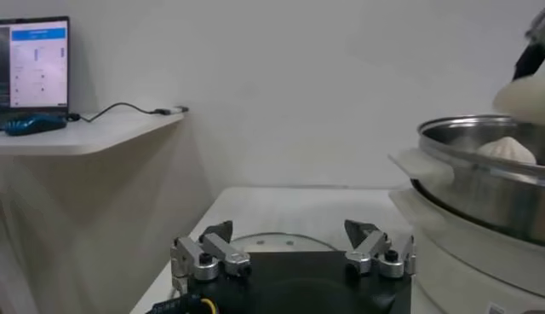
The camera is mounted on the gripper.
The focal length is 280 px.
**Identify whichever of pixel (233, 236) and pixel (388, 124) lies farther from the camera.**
Pixel (388, 124) lies farther out.

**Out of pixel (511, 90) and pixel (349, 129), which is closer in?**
Going with pixel (511, 90).

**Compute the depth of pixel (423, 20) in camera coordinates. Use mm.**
Around 603 mm.

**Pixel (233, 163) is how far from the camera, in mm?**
Approximately 768 mm.

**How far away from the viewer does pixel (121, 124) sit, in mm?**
586 mm.

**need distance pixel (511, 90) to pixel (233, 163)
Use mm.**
Looks like 601 mm.

